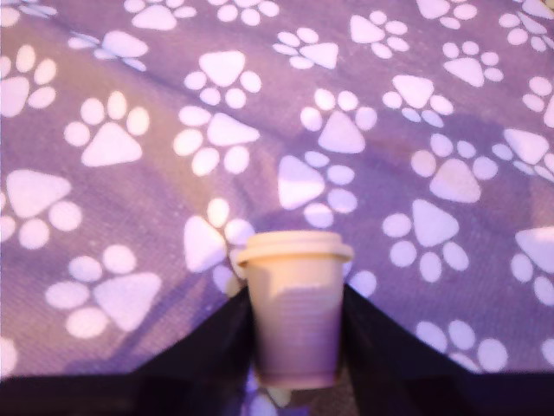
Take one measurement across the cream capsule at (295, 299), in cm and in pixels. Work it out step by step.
Real size: about 4.1 cm
Edges: (295, 230), (295, 389)
Apparent size = 389 - 230 = 159 px
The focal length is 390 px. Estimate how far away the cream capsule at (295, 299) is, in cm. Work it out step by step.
Distance from the camera = focal length * real size / apparent size = 390 * 4.1 / 159 = 10.1 cm
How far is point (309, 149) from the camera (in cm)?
16.4
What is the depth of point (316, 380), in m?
0.103
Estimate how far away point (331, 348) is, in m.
0.107
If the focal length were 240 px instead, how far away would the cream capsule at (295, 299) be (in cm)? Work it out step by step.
Distance from the camera = focal length * real size / apparent size = 240 * 4.1 / 159 = 6.2 cm
